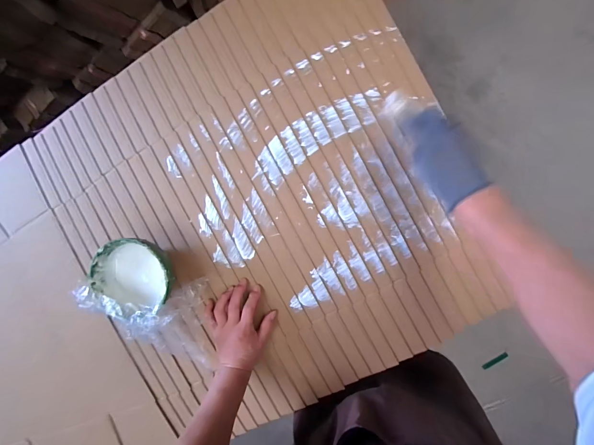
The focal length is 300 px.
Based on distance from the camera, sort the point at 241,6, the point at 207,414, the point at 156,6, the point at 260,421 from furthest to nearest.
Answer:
the point at 156,6, the point at 260,421, the point at 241,6, the point at 207,414

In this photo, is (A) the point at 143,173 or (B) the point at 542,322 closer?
(B) the point at 542,322

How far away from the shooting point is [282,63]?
1.606ft

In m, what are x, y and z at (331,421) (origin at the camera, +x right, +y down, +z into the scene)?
(0.058, 0.336, 0.500)

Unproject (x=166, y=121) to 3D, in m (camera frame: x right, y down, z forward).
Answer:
(-0.226, -0.176, 0.516)

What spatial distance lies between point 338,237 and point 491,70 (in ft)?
3.541

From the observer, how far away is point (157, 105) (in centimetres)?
51.8

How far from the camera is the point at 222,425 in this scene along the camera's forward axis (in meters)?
0.437

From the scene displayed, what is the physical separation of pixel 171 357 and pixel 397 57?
666 millimetres

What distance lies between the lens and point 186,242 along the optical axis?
53.6 cm

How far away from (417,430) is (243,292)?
33.7cm

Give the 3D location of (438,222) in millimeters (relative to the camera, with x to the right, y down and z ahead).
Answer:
(235, 0, 494)

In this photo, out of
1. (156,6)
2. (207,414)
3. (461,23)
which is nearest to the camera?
(207,414)

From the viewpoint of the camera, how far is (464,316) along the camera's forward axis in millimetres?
504

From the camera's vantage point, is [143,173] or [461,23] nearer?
[143,173]

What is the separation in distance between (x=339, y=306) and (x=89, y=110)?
1.871 feet

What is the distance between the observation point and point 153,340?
0.551m

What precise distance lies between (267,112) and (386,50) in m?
0.216

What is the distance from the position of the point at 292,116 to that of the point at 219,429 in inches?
19.38

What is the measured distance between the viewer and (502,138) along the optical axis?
1186 mm

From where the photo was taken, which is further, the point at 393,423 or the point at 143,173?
the point at 143,173

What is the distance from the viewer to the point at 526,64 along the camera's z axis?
3.605 feet

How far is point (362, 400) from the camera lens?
48.9 cm
